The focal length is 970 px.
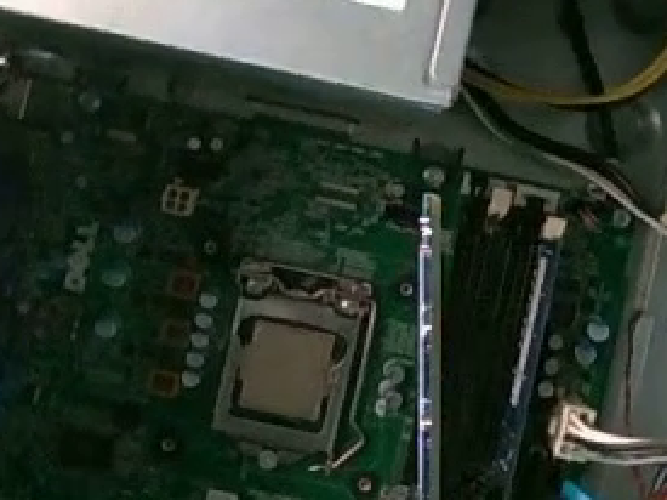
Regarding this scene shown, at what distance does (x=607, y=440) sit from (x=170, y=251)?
0.556ft

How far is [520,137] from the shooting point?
13.99 inches

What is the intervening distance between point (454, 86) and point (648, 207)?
0.544 ft

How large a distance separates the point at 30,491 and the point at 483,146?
0.700 ft

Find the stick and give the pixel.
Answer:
[428, 382]

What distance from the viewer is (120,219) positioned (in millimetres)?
362

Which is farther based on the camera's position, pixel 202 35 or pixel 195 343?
pixel 195 343

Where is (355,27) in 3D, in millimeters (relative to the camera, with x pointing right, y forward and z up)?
(5, 217, 51)

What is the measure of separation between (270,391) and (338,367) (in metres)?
0.026

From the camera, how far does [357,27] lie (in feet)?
0.711

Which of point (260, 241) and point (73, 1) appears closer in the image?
point (73, 1)

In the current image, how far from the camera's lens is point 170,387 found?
1.180ft

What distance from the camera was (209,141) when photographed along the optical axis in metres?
0.360

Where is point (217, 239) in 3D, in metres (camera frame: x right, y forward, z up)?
(-0.043, 0.362, 0.005)

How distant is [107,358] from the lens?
1.201ft

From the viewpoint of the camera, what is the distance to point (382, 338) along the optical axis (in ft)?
1.200

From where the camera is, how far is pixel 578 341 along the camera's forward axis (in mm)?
362
